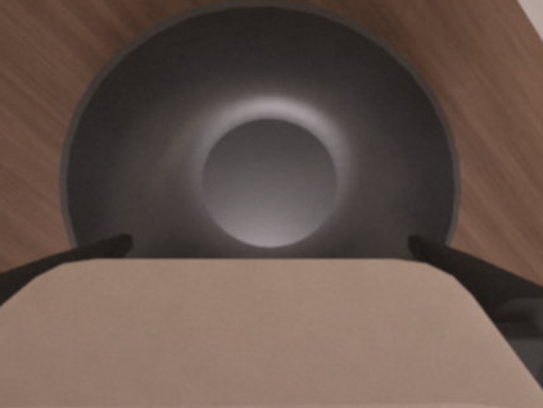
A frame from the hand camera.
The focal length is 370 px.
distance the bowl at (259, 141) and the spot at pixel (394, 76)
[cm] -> About 7.9 cm.
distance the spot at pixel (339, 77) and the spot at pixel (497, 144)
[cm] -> About 10.7 cm.
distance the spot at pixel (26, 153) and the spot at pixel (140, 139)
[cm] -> About 7.3 cm.
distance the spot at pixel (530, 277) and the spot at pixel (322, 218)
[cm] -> About 15.0 cm.
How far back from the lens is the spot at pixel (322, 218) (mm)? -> It's 216 mm away.
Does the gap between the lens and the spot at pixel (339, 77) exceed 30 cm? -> No
